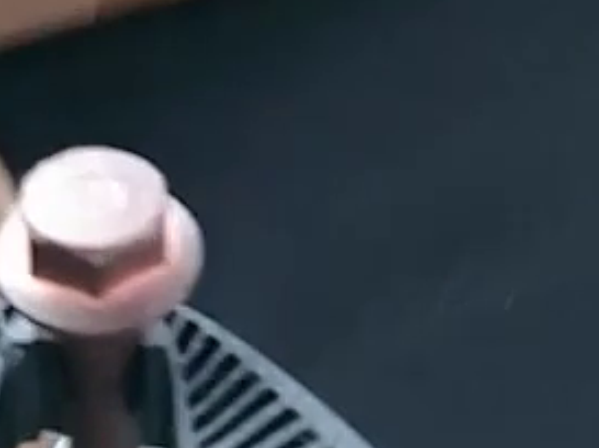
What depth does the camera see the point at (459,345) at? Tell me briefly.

The point at (459,345) lies at roughly 365 millimeters from the camera.

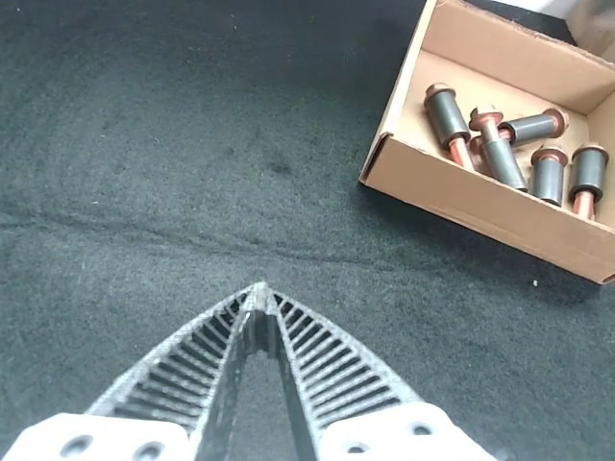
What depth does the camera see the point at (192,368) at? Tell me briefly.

The point at (192,368) lies at roughly 89 millimeters from the camera.

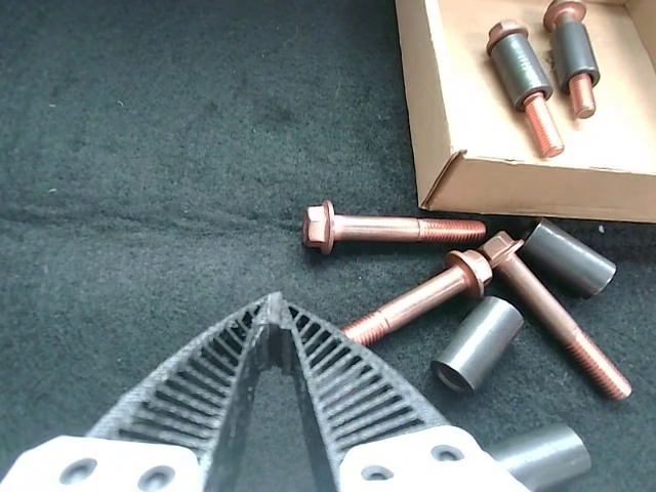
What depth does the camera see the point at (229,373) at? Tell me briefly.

The point at (229,373) lies at roughly 98 millimeters from the camera.

